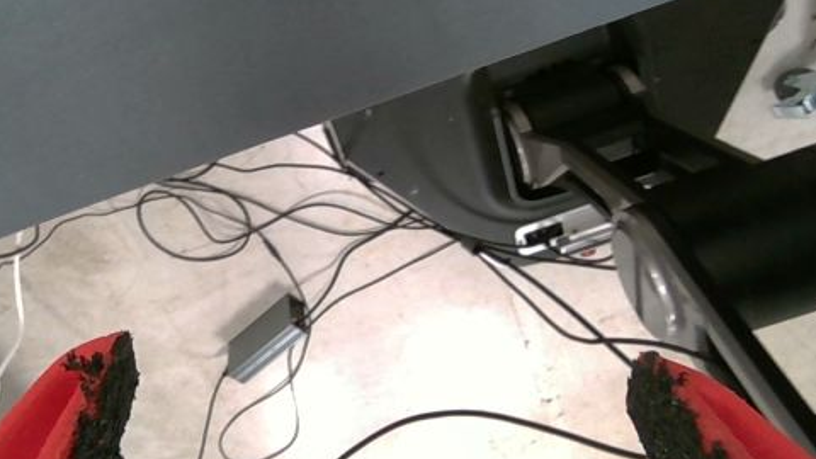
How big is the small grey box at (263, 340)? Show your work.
True size ≈ 23.5 cm
Opposite edges: (228, 369), (303, 310)
Size in the image = √((303 - 228)² + (369 - 310)²) = 95 px
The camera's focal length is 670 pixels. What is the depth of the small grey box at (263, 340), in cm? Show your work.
Distance from the camera = focal length · true size / size in the image = 670 · 23.5 / 95 = 165.7 cm
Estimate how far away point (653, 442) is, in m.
0.09
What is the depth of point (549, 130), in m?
0.87
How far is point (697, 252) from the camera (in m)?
0.50
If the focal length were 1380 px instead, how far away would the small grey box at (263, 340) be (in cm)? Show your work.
Distance from the camera = focal length · true size / size in the image = 1380 · 23.5 / 95 = 341.4 cm
